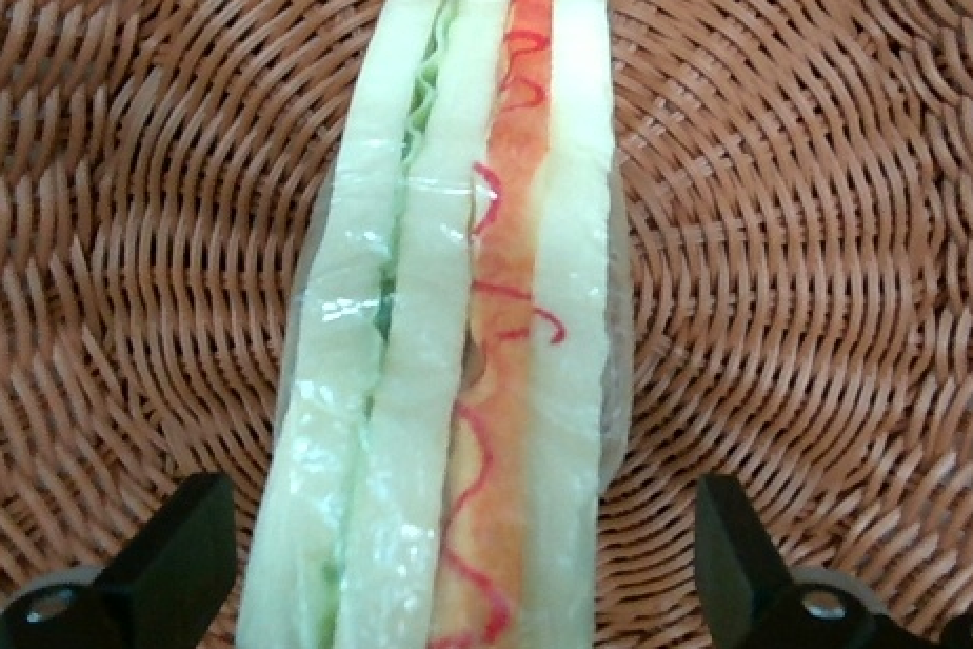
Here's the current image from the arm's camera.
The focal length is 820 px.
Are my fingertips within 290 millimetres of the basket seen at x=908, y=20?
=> yes
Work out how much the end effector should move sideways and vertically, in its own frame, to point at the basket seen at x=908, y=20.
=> right 102 millimetres, then up 96 millimetres
